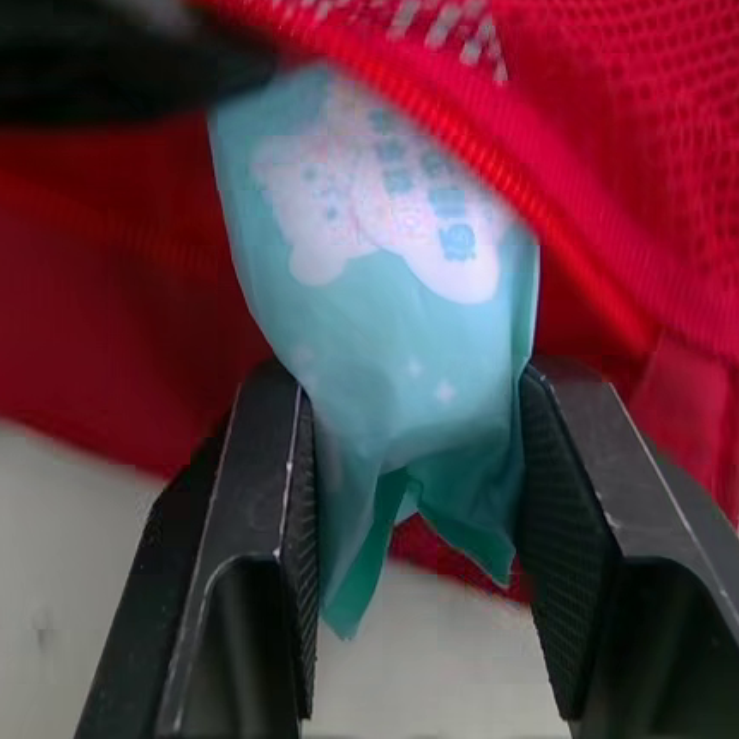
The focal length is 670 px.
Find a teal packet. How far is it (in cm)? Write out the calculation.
Location: (379, 242)
Edges: (341, 76), (460, 551)
Apparent size = √((460 - 341)² + (551 - 76)²) = 490 px
Physical size ≈ 5.8 cm
Distance from the camera = focal length · physical size / apparent size = 670 · 5.8 / 490 = 7.9 cm
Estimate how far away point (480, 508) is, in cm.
7.7
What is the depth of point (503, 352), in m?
0.075
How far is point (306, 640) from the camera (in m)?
0.066
